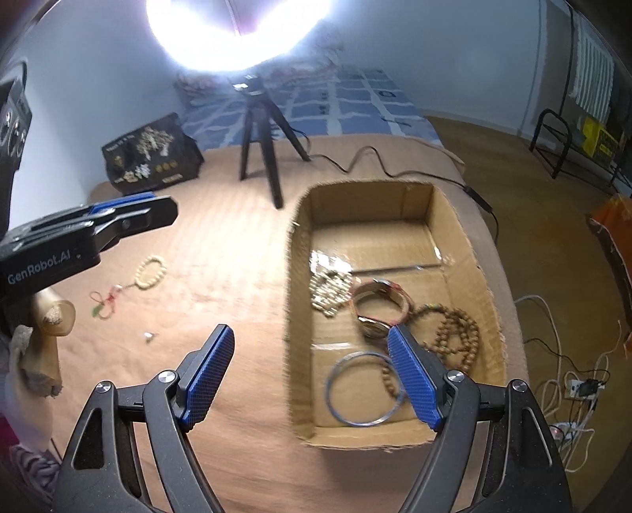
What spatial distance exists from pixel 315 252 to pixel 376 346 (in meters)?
0.128

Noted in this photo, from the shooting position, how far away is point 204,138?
590 millimetres

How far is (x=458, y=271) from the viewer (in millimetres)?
220

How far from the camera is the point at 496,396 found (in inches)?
2.27

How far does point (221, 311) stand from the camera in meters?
0.262

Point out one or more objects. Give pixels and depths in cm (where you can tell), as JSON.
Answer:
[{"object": "white pearl strand", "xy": [330, 289]}, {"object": "red cord charm", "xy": [104, 302]}, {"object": "watch", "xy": [380, 307], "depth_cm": 23.9}, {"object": "black tripod", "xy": [268, 152], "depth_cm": 31.9}, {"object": "cream bead bracelet", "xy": [150, 271]}, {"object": "black printed bag", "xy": [152, 158], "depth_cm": 39.4}]

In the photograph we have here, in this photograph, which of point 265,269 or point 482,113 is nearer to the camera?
point 265,269

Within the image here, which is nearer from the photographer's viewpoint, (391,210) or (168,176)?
(391,210)

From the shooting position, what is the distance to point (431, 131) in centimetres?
48.8

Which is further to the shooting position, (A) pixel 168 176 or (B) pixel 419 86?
(B) pixel 419 86

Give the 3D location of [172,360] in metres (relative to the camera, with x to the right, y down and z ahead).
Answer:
(-0.160, 0.113, 0.230)

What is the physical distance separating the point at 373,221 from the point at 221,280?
0.674 ft

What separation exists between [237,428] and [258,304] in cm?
13.7

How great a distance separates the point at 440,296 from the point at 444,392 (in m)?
0.195

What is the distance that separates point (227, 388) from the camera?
21.0 centimetres

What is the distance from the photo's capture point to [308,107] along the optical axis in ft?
2.105

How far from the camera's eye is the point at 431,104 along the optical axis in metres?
1.190

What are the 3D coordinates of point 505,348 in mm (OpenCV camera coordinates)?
(156, 69, 140)
